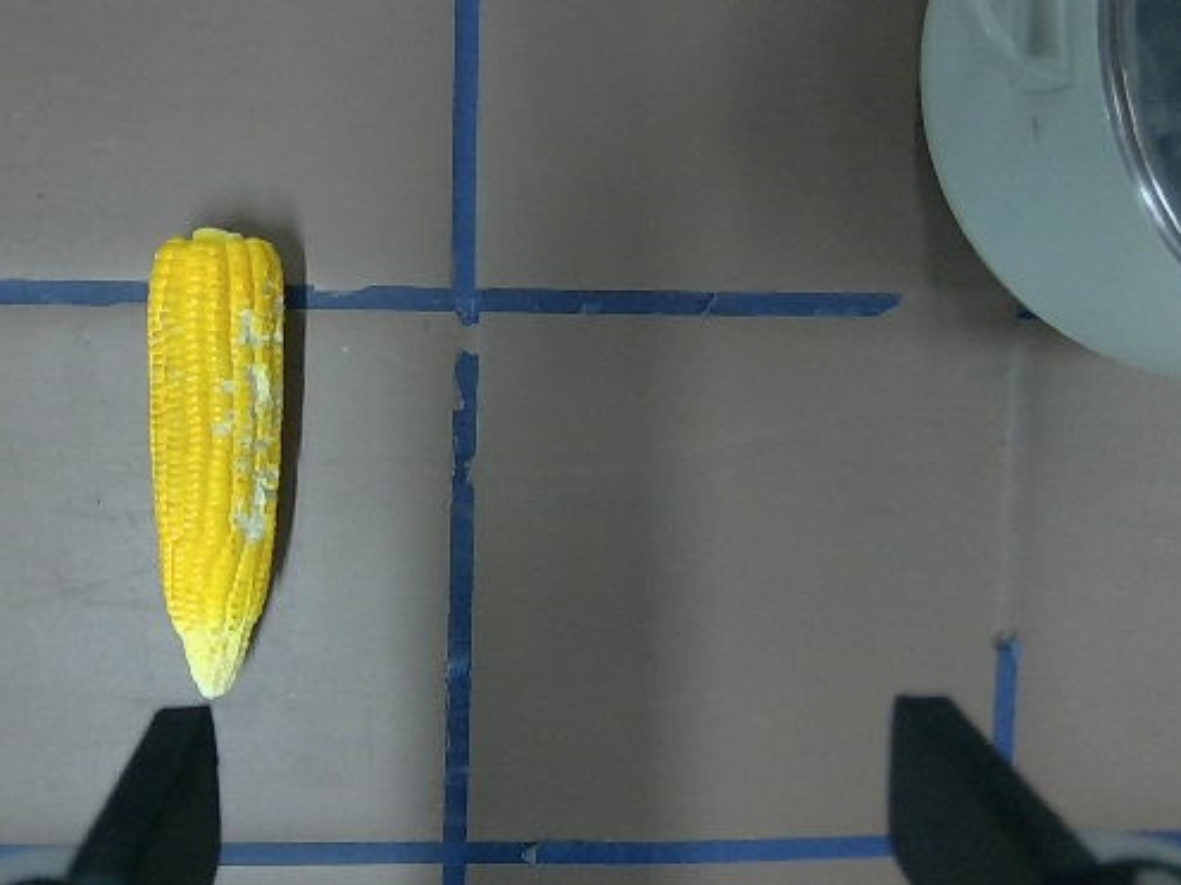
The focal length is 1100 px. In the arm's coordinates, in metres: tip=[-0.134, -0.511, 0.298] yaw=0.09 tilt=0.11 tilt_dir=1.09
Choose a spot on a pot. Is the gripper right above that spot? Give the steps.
Pot: at (1084, 91)
Where the gripper would land: (451, 456)
Gap right in the image ≈ 0.196 m
Gap up in the image ≈ 0.127 m
Image right, in the arm's axes = (cos(yaw), sin(yaw)) = (cos(0.09), sin(0.09)) = (0.996, 0.090)
Image up, in the arm's axes = (-sin(yaw), cos(yaw)) = (-0.090, 0.996)
Move = gap right × image right + gap up × image up = 0.196 × (0.996, 0.090) + 0.127 × (-0.090, 0.996) = (0.184, 0.144) m
New position = tip + move = (-0.134, -0.511) + (0.184, 0.144) = (0.050, -0.367) m
Length of the move = √(0.184² + 0.144²) = 0.234 m
Lined up (within 0.02 m)? 0.234 ≥ 0.02, so no
